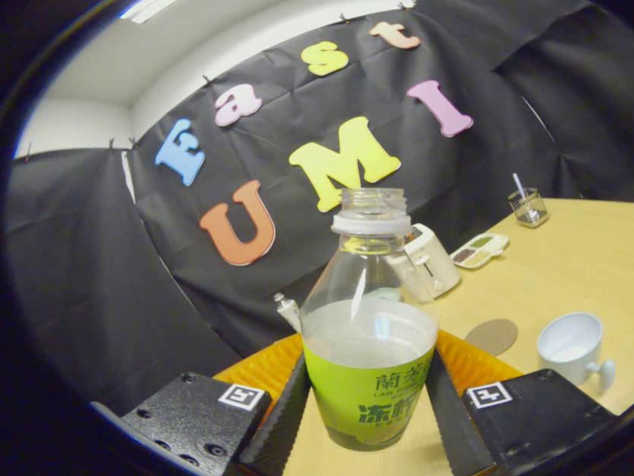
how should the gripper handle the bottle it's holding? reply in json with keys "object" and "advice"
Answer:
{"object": "bottle", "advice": "keep it upright and don't squeeze too hard, since it's open and has liquid in it"}
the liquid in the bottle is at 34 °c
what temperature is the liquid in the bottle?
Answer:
the liquid in the bottle is at 34 °c.
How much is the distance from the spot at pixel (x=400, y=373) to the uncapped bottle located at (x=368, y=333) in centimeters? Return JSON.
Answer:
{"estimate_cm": 2.5}
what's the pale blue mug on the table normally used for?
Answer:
drinking from
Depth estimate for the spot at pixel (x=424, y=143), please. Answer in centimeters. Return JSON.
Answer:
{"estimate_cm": 75.3}
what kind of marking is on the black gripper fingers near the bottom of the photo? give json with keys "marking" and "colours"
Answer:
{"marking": "square fiducial-style tags", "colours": ["black", "white"]}
